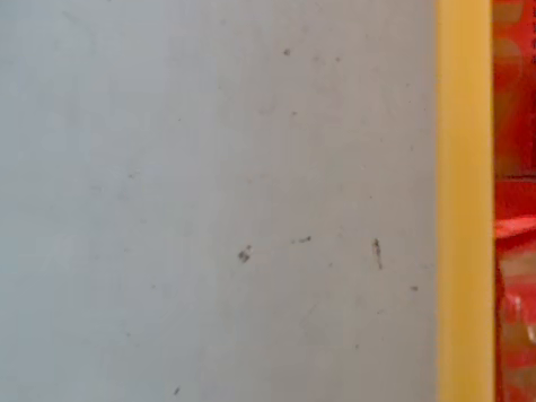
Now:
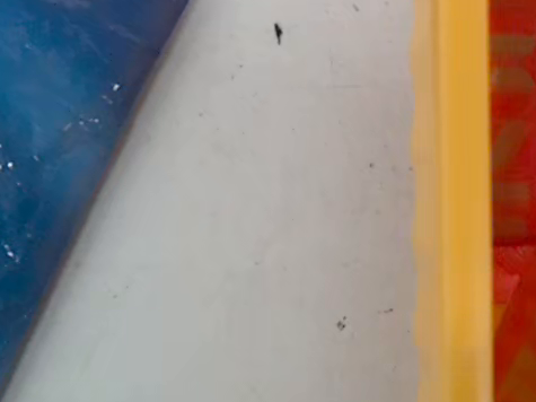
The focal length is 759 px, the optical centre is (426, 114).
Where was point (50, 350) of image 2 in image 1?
out of view
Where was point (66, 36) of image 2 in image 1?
out of view
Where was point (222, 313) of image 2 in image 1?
[83, 239]
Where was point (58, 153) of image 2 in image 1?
out of view
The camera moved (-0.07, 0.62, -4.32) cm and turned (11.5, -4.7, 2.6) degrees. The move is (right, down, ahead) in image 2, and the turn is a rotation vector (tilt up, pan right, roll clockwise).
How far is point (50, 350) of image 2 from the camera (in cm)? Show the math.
Match in image 1: out of view, so can't triangulate
Estimated depth ≈ 16.3 cm
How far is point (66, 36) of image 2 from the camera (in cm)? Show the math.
Match in image 1: out of view, so can't triangulate
Estimated depth ≈ 16.5 cm
